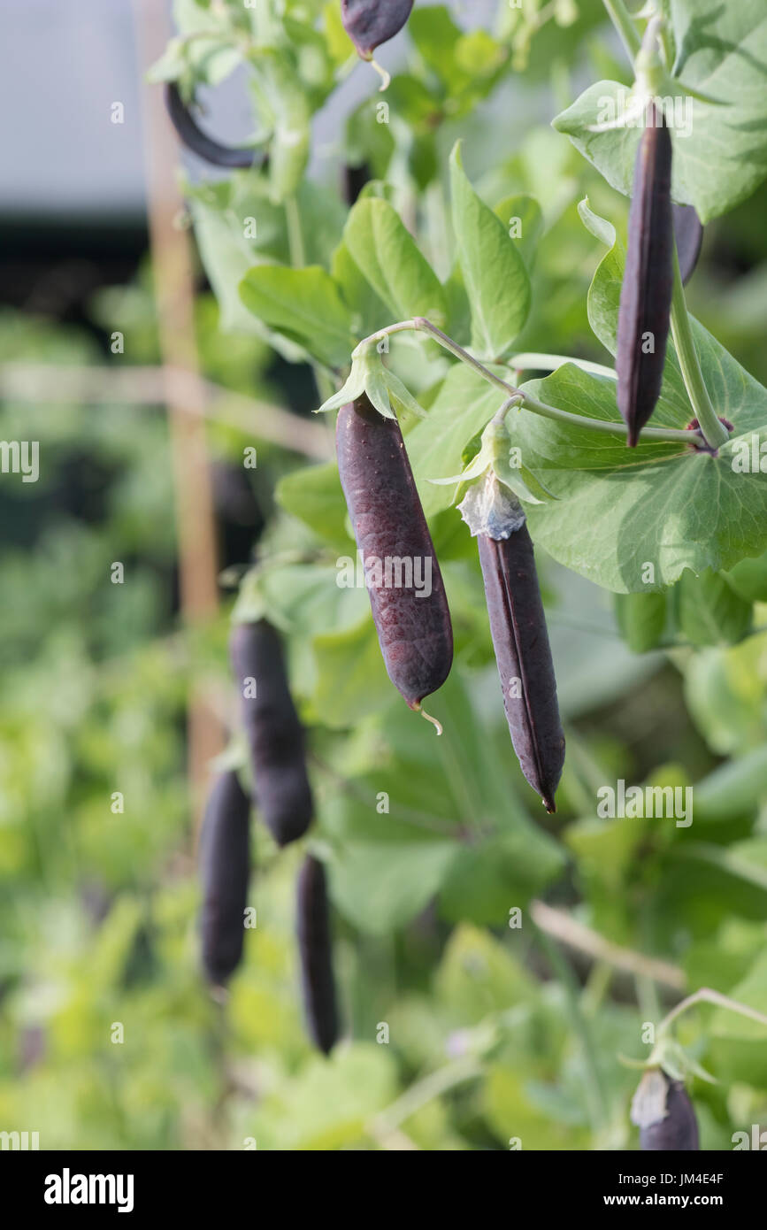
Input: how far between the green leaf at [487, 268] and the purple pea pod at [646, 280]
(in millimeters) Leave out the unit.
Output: 103
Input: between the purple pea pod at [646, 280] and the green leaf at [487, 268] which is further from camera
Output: green leaf
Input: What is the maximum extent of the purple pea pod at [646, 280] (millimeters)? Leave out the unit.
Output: 70
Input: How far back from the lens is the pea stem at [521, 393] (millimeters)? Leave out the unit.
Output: 346
